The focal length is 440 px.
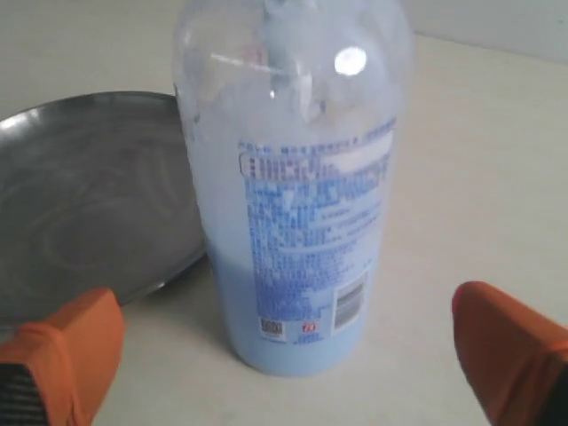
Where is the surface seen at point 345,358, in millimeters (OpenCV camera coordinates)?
(35, 91, 246)

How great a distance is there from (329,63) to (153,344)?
94 mm

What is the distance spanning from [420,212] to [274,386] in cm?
17.2

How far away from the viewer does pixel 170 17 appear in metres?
0.640

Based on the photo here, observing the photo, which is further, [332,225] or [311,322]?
[311,322]

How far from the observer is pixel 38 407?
7.8 cm

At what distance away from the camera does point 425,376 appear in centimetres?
7.5

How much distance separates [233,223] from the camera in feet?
0.557

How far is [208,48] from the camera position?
0.151m

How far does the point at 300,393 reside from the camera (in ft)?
0.771

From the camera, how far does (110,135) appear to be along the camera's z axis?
414 millimetres

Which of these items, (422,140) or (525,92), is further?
(525,92)

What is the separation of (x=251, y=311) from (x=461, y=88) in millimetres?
382

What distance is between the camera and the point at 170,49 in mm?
560

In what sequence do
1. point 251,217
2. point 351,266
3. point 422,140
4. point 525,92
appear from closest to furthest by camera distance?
point 251,217
point 351,266
point 422,140
point 525,92

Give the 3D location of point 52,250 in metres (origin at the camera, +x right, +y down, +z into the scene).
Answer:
(-0.163, 0.039, 0.313)

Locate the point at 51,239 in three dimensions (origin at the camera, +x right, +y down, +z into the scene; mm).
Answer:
(-168, 31, 321)

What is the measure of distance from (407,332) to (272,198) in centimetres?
7.9

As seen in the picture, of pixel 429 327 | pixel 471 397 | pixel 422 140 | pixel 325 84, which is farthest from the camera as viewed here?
pixel 422 140

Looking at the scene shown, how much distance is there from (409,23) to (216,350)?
47.7cm

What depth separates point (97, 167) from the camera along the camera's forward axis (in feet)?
1.248

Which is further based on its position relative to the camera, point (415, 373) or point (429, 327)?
point (429, 327)
